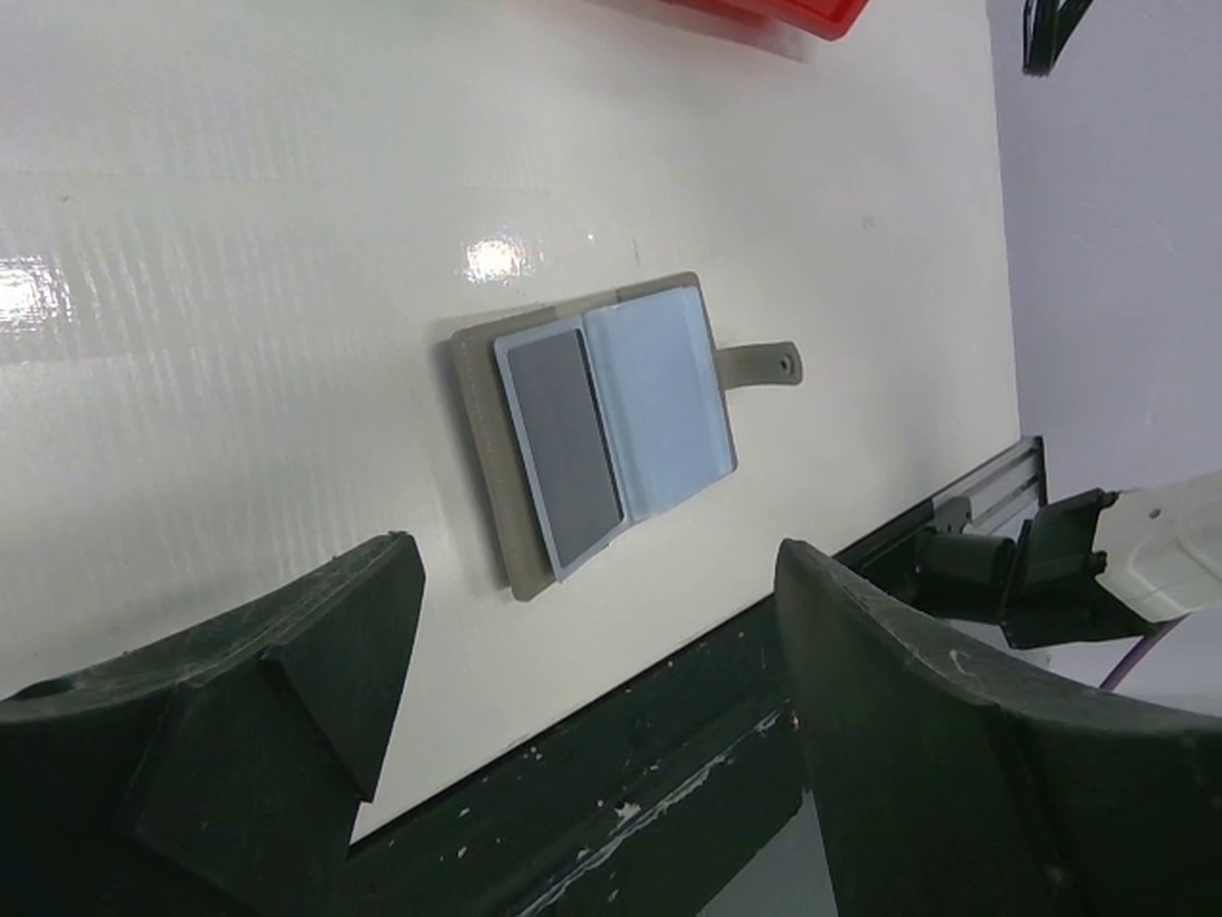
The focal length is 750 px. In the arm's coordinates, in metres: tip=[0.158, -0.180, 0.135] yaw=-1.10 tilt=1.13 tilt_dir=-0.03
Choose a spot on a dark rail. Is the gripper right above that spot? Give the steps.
Dark rail: at (631, 765)
Spot straight below the gripper: (324, 519)
Gap right in the image ≈ 0.148 m
Gap up in the image ≈ -0.118 m
Image right, in the arm's axes = (cos(yaw), sin(yaw)) = (cos(-1.10), sin(-1.10)) = (0.454, -0.891)
Image up, in the arm's axes = (-sin(yaw), cos(yaw)) = (0.891, 0.454)
Move = gap right × image right + gap up × image up = 0.148 × (0.454, -0.891) + (-0.118) × (0.891, 0.454) = (-0.038, -0.185) m
Target = tip + move = (0.158, -0.180) + (-0.038, -0.185) = (0.120, -0.365) m
Length of the move = √((-0.038)² + (-0.185)²) = 0.189 m
Lined up (within 0.02 m)? 0.189 ≥ 0.02, so no
